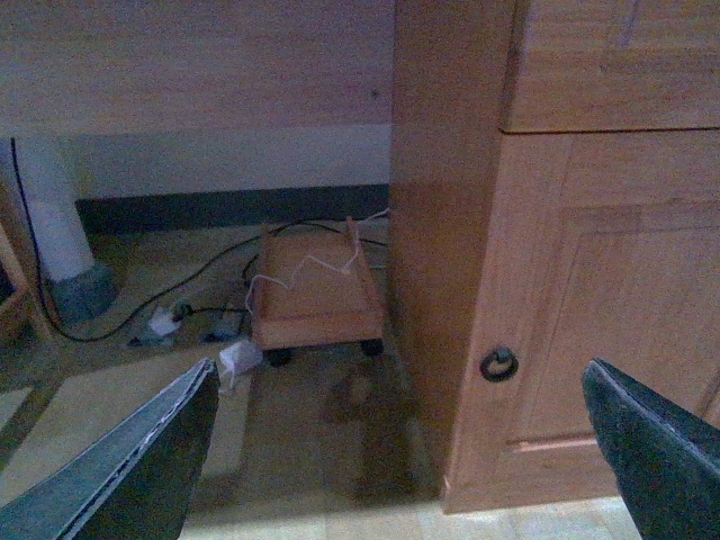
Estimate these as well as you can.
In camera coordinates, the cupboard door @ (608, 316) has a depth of 431 millimetres.
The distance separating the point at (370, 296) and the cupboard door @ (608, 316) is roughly 588 millimetres.
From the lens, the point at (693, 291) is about 424 millimetres away.
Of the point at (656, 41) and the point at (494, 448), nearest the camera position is the point at (656, 41).
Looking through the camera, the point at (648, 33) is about 308 millimetres away.
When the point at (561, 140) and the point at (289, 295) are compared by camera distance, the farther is the point at (289, 295).
